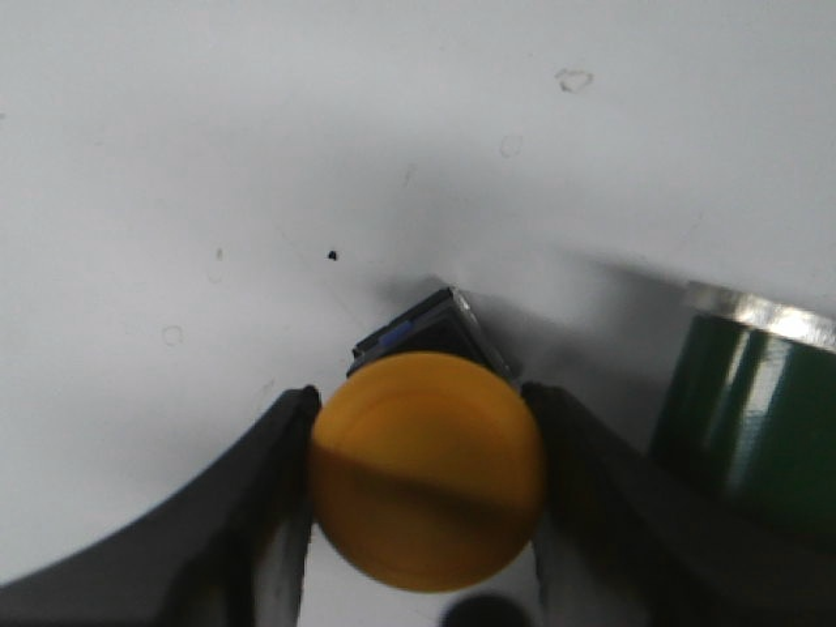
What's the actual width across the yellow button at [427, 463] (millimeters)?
38 mm.
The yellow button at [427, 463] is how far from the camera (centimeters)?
10.1 cm.
